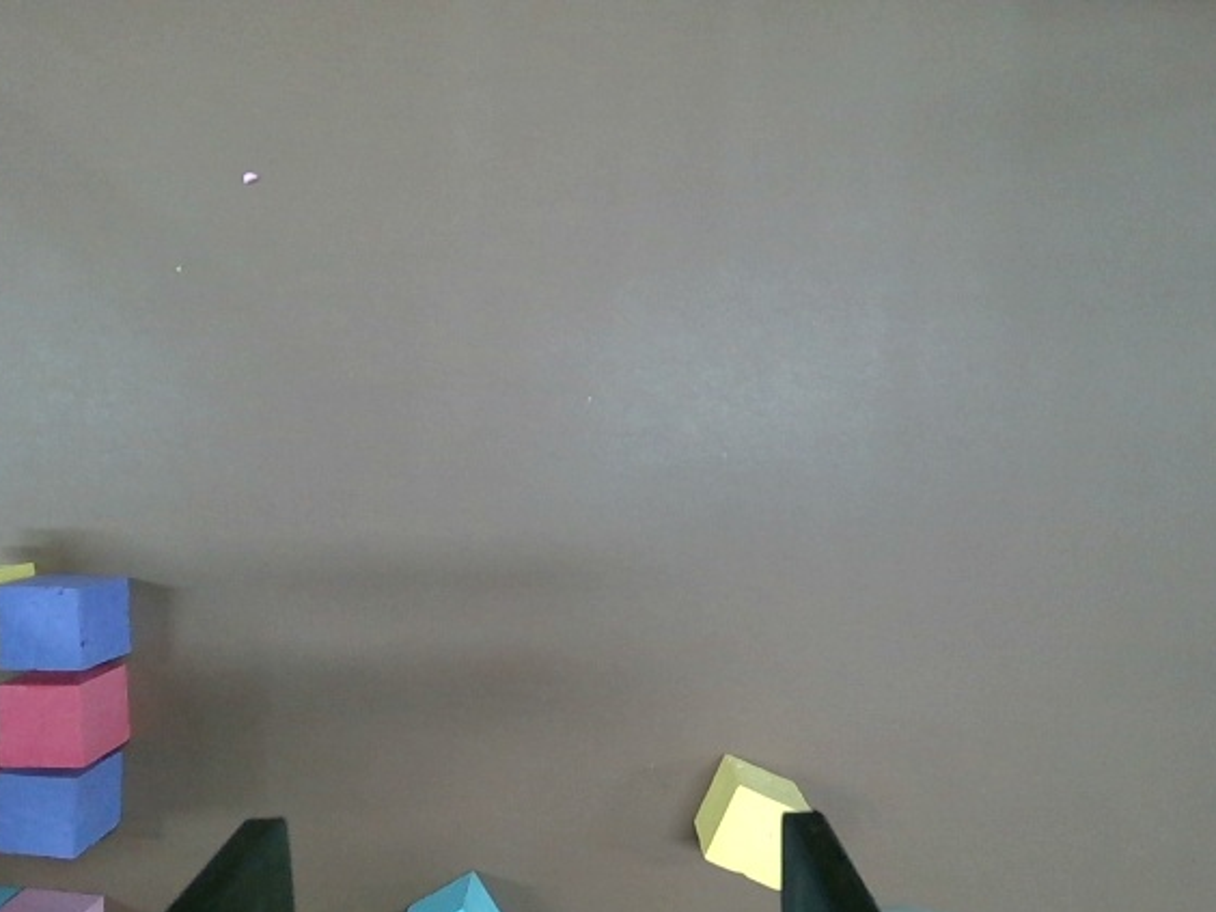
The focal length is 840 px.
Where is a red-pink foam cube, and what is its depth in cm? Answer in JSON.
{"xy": [63, 721], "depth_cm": 57.6}
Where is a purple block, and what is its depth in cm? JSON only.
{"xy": [59, 624], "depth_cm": 56.9}
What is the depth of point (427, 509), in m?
0.621
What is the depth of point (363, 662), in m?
0.631
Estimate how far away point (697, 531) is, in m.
0.619
